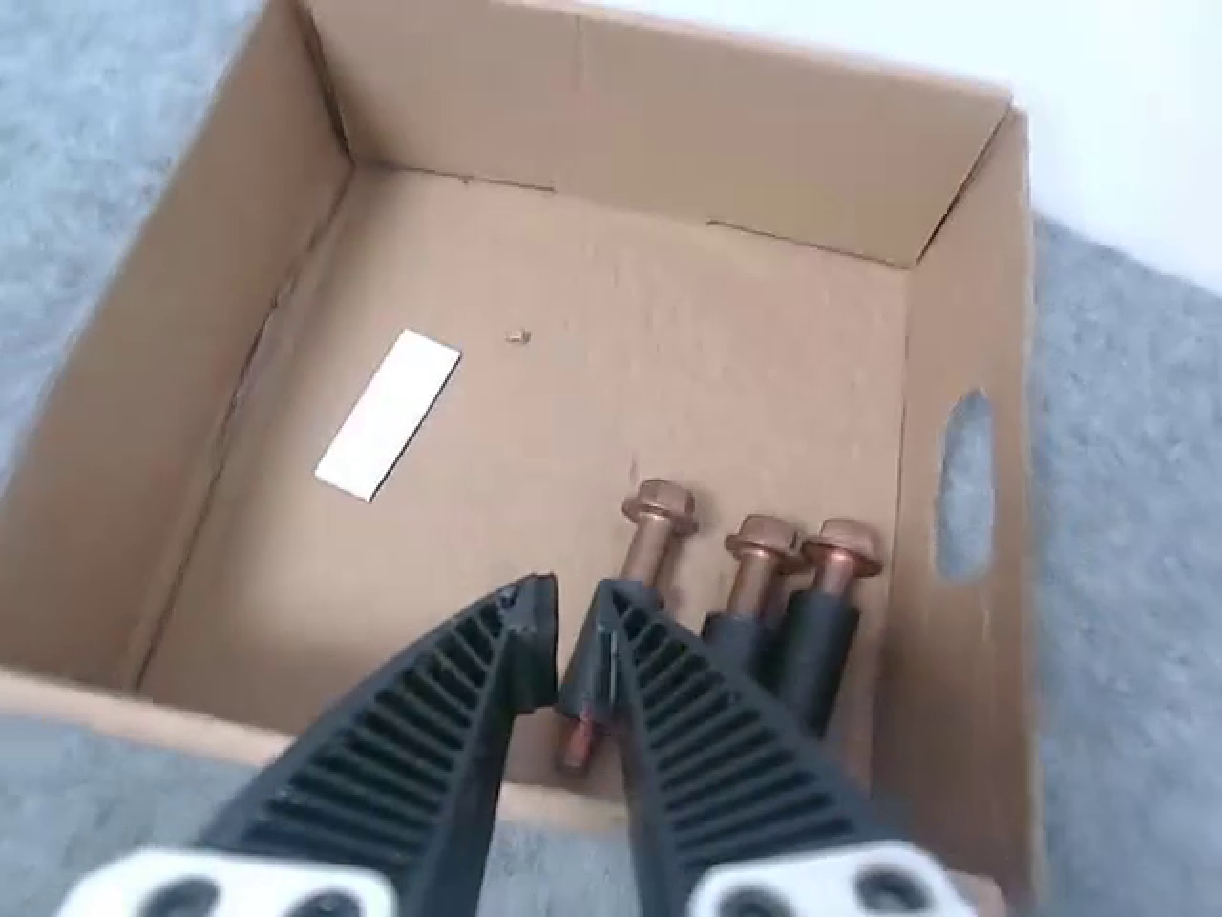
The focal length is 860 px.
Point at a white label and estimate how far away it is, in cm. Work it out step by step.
Location: (388, 413)
Edges: (341, 489), (434, 340)
Size in pixels = sqrt((434 - 341)^2 + (489 - 340)^2) = 176 px
True size: about 5.1 cm
Distance from the camera = focal length * true size / size in pixels = 860 * 5.1 / 176 = 24.9 cm
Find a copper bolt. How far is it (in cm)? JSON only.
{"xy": [655, 526], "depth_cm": 22.4}
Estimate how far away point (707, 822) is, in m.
0.087
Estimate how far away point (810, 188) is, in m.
0.255
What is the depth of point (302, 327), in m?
0.250
